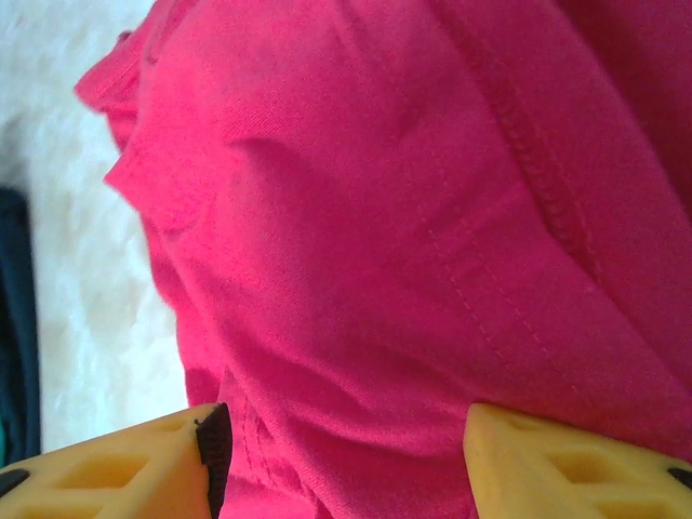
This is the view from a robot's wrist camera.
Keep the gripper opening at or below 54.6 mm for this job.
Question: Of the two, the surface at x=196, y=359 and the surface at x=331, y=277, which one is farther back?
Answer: the surface at x=196, y=359

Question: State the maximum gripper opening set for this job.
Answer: The maximum gripper opening is 54.6 mm.

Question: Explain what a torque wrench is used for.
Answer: A torque wrench is used to tighten a bolt or nut to a specific torque.

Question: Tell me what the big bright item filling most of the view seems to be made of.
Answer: It seems to be made of soft knitted fabric, such as cotton.

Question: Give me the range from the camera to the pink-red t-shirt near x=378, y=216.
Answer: approximately 3.7in

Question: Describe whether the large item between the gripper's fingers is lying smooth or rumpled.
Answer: It is rumpled, with folds and creases.

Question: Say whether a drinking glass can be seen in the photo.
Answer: No, there isn't one.

